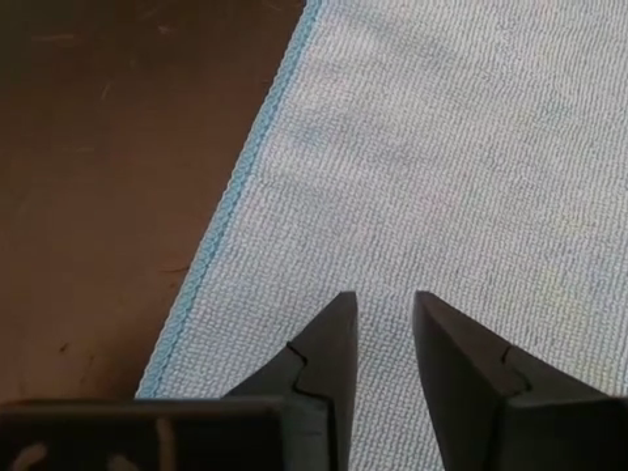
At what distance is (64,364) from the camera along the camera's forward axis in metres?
0.122

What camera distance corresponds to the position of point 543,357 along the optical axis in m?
0.134

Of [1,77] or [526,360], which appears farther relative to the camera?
[1,77]

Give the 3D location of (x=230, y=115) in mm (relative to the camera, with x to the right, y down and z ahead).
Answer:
(-26, -38, 139)

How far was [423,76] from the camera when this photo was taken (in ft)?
0.480

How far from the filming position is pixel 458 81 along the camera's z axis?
14.7 centimetres

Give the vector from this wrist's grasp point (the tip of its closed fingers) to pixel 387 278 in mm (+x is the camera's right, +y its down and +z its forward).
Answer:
(4, -7, 25)

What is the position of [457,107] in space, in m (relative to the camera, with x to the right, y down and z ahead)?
(0.050, -0.045, 0.145)

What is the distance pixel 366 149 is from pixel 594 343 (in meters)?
0.102

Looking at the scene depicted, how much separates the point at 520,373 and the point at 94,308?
113mm

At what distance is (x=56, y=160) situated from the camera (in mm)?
130

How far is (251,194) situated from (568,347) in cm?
11.7

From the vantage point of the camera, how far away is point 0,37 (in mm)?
134

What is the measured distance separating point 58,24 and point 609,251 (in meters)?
0.194

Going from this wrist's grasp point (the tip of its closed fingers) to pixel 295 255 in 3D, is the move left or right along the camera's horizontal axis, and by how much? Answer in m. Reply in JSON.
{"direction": "left", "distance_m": 0.025}

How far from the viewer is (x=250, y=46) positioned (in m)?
0.144

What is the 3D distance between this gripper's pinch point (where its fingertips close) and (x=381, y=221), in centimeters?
3.8

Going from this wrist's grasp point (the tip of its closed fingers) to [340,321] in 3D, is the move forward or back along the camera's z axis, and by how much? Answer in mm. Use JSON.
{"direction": "back", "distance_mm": 23}

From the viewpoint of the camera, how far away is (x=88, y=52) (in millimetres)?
137

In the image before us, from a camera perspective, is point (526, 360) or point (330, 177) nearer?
point (526, 360)

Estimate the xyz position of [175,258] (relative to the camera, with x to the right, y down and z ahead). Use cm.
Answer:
(-4.1, 0.7, 13.0)

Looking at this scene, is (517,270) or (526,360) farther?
(517,270)

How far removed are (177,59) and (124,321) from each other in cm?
8.3

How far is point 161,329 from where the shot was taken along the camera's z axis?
126 millimetres

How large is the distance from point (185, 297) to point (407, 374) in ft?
0.230
